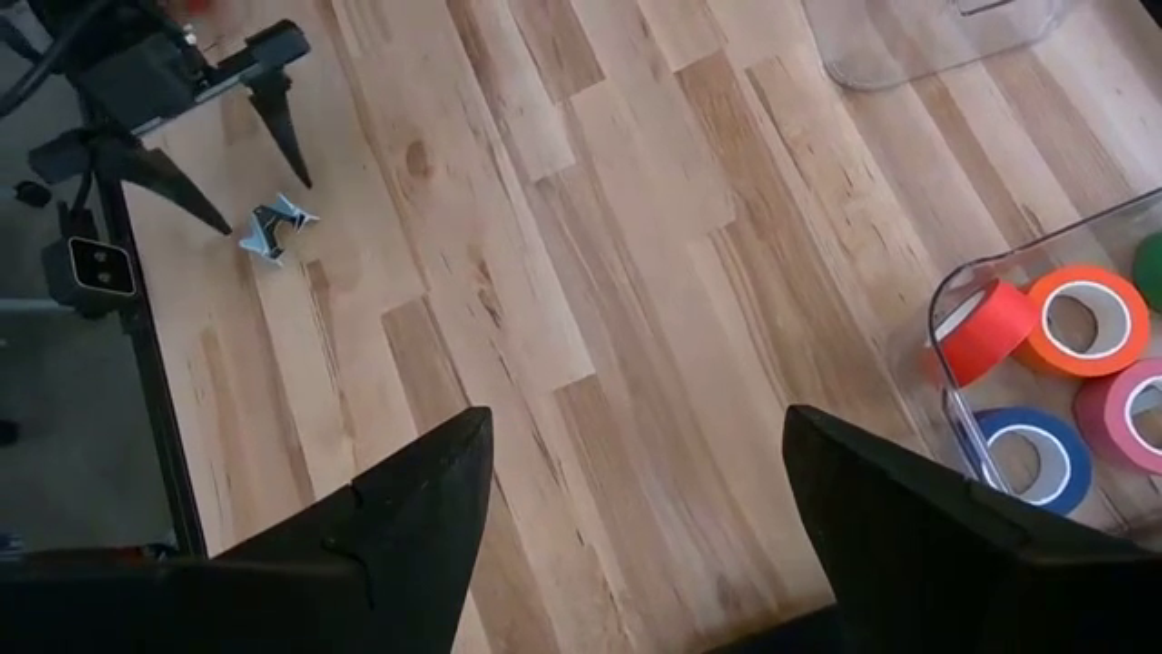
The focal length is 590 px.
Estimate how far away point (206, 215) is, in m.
0.42
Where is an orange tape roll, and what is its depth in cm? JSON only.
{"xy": [1086, 284], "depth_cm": 32.1}
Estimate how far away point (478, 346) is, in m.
0.41
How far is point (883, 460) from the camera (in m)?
0.08
